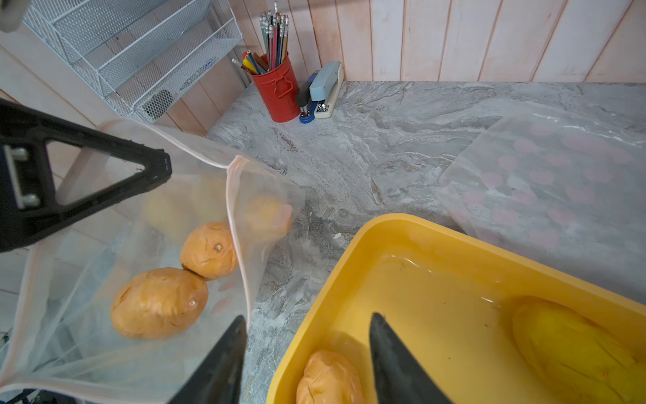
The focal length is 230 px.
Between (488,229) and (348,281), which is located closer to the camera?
(348,281)

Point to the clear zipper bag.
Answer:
(70, 315)

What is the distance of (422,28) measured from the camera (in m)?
0.432

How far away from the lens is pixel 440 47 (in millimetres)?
437

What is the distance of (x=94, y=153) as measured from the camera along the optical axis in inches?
5.16

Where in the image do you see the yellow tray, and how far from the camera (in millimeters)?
[402,224], 261 millimeters

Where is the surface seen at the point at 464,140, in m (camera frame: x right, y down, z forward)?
(0.257, -0.092, 0.374)

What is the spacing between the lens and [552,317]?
195 millimetres

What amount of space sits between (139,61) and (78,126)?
1.655 feet

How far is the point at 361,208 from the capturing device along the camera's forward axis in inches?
14.38

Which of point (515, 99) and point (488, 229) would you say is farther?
point (515, 99)

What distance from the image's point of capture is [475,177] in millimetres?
333

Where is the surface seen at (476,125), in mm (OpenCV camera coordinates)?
(284, -117, 382)

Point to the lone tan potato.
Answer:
[330, 378]

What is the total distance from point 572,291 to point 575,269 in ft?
0.285

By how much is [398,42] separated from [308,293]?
1.611 feet

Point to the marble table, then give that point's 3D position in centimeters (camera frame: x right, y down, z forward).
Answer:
(384, 146), at (14.0, -9.1, 42.1)

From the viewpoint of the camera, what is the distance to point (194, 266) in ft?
0.724

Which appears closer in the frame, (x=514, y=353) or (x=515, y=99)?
(x=514, y=353)

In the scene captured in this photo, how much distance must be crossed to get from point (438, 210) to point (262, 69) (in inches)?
17.58

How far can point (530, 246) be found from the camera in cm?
26.6
